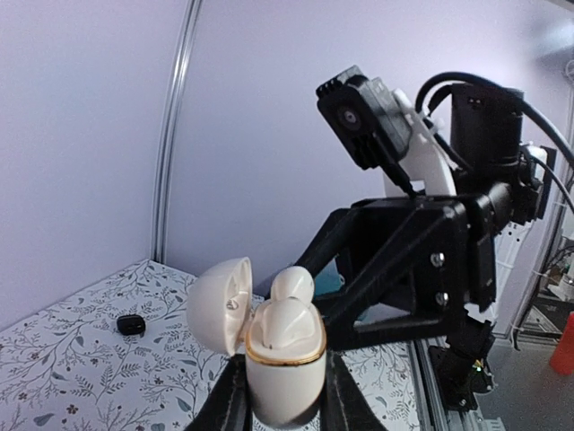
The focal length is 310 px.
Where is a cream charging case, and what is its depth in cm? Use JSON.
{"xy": [283, 336], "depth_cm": 7.1}
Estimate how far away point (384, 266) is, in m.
0.123
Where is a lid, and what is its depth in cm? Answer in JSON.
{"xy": [220, 295], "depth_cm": 8.3}
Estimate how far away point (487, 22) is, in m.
0.526
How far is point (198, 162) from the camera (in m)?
0.770
